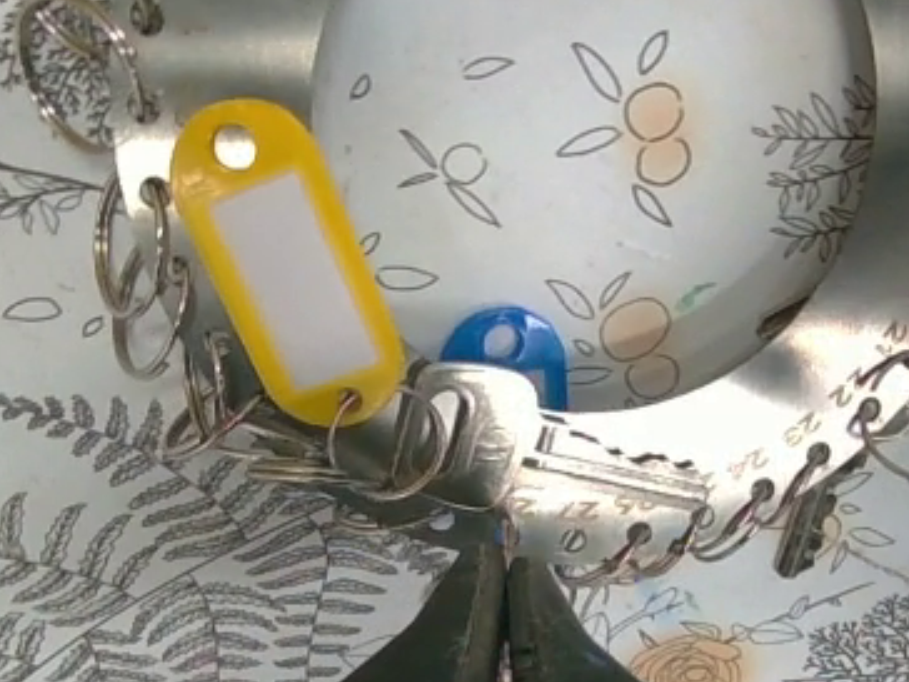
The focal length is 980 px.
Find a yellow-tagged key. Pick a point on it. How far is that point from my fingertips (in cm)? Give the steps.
Where the fingertips would meet: at (505, 572), depth ≈ 14.9 cm
Yellow-tagged key: at (260, 206), depth ≈ 13.9 cm
Ahead = object depth - fingertip depth = 13.9 - 14.9 = -1.0 cm
Right of the fingertips ≈ -3.5 cm
Down from the fingertips ≈ -5.3 cm
Straight-line distance = √(ahead² + right² + down²) = √((-1.0)² + (-3.5)² + (-5.3)²) = 6.4 cm
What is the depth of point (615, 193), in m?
0.162
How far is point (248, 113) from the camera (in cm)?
13.6
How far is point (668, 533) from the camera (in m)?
0.166
